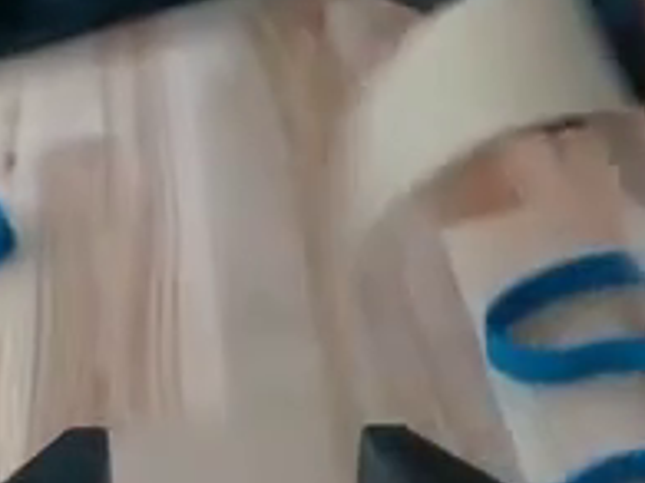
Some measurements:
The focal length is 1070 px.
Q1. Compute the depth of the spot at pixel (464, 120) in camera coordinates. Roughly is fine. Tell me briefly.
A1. Estimated at 11cm.

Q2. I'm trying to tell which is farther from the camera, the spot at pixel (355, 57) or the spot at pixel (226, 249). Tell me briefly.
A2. The more distant is the spot at pixel (355, 57).

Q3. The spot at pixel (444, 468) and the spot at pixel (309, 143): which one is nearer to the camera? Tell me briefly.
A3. the spot at pixel (444, 468)

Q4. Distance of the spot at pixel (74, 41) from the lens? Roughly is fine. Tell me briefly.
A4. Roughly 56cm.

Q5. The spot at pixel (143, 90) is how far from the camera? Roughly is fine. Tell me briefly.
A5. The camera is 52cm from the spot at pixel (143, 90).

